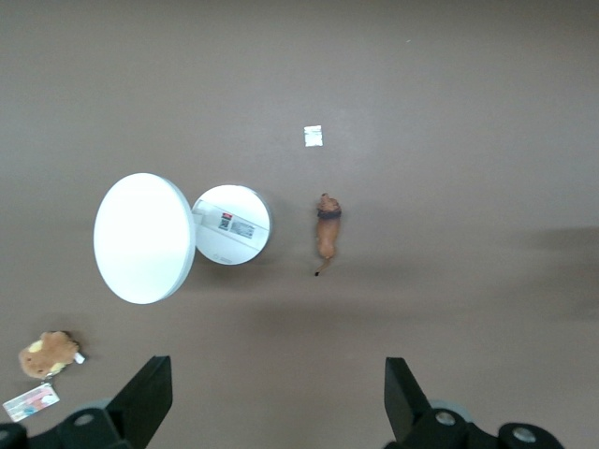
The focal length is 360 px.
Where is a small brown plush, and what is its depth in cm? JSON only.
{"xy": [47, 355], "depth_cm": 56.5}
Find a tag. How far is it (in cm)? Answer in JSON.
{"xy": [42, 397], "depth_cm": 59.8}
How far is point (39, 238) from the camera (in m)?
0.57
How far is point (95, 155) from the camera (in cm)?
55.5
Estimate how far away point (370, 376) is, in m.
0.58
